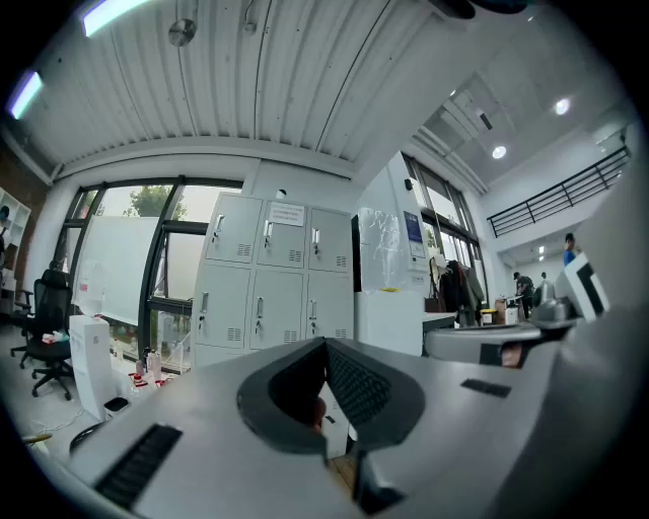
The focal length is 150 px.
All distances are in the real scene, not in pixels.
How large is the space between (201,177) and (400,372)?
96.09 inches

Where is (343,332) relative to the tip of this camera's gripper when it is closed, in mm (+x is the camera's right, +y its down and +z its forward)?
(115, 373, 744)

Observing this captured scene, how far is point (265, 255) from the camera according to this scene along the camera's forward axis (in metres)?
0.83

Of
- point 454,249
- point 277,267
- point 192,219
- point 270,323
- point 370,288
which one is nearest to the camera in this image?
point 270,323

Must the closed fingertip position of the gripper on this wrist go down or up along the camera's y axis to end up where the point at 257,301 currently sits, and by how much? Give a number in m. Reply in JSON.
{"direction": "down", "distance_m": 0.160}

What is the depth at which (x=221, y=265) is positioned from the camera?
743 millimetres

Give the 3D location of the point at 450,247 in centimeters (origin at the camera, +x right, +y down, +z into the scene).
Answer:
(283.3, -29.8, 280.0)

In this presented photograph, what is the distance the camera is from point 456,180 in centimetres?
368.4

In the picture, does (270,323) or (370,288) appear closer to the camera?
(270,323)

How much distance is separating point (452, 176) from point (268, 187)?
547.3 centimetres

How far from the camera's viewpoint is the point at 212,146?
122.2 centimetres

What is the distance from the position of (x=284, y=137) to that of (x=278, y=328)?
1899 mm

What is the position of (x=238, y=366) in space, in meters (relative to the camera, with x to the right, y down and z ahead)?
(-0.045, 0.056, 0.066)

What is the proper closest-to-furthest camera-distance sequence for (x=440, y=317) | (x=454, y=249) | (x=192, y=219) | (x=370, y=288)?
(x=370, y=288) < (x=440, y=317) < (x=192, y=219) < (x=454, y=249)

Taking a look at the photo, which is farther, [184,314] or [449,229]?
[449,229]

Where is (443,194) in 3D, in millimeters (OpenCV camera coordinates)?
(3486, -1940, 3524)

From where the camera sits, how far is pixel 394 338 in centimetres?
89.5

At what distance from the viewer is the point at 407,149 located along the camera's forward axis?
3064 millimetres

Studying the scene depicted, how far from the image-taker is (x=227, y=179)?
5.349 feet

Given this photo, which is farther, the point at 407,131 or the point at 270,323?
the point at 407,131

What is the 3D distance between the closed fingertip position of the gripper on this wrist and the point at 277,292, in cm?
74.7

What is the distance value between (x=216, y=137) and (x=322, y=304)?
211.4 centimetres

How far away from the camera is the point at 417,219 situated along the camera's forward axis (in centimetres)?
203.4

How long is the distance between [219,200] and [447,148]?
17.330 feet

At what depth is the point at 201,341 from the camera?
2.010 ft

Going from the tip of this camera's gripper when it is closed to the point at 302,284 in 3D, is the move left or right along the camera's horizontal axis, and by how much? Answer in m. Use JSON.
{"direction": "left", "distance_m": 0.121}

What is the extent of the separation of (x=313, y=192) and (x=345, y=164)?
59.1 cm
